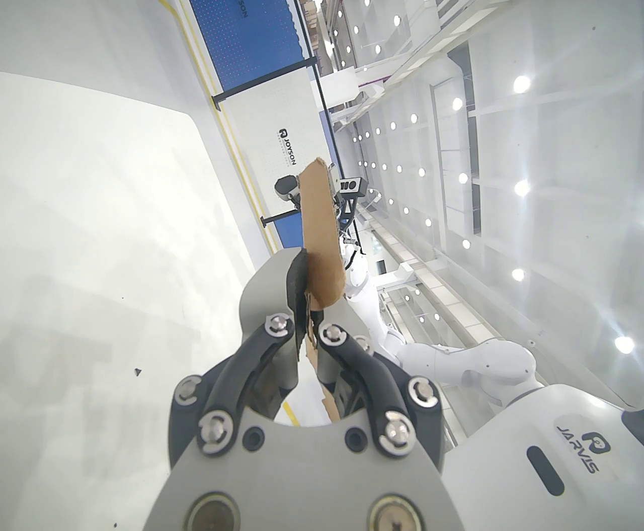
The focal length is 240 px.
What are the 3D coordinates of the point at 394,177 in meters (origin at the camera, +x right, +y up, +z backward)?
(2.615, 2.789, -7.162)

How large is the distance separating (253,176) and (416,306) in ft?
18.713

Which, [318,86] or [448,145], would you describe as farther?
[448,145]

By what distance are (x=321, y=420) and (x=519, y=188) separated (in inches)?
187.79

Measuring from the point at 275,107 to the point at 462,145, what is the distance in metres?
4.058

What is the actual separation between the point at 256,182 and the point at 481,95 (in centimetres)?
424.0

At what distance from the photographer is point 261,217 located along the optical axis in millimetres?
3105

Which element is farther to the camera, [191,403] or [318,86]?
[318,86]

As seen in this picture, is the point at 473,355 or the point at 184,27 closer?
the point at 473,355

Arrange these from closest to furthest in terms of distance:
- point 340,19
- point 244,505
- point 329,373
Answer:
point 244,505, point 329,373, point 340,19

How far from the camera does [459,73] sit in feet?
13.567

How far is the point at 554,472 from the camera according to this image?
288 millimetres

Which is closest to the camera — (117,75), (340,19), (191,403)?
(191,403)

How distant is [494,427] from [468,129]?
567.9cm

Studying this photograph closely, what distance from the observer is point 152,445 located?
0.229 meters

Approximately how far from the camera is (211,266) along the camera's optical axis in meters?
0.449

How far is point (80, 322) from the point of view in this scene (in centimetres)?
19.5

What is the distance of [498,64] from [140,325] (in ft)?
18.255

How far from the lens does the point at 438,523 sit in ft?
0.142

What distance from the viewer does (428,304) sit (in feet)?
21.251

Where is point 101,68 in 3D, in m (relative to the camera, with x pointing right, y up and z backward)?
(-1.010, 0.989, -1.062)

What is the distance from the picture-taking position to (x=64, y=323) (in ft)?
0.596

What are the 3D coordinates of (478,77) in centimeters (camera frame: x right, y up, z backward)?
(293.6, 331.1, -385.7)
